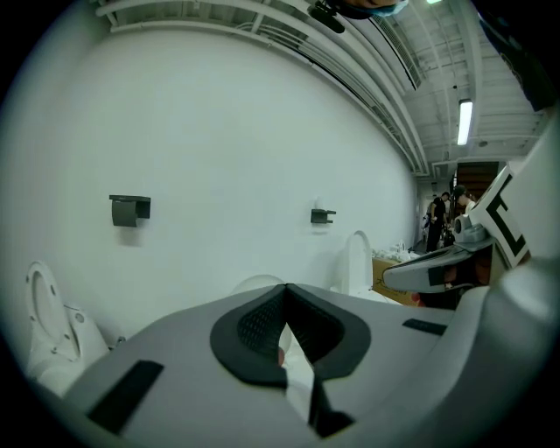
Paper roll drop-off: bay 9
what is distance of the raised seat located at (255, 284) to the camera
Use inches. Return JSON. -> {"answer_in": 17.9}
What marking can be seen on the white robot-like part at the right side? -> It has a black angular, bracket-like outline on its white surface.
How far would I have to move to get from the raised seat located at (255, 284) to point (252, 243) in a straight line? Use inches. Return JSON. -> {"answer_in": 12.0}
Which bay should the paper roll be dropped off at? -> The paper roll should go to bay 9.
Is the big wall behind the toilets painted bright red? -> No, it's a pale white.
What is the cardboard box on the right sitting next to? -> The cardboard box is next to a white toilet with its lid up.
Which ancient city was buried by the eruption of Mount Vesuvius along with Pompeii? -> Herculaneum was buried along with Pompeii in 79 AD.
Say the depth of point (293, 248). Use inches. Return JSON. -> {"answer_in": 34.2}
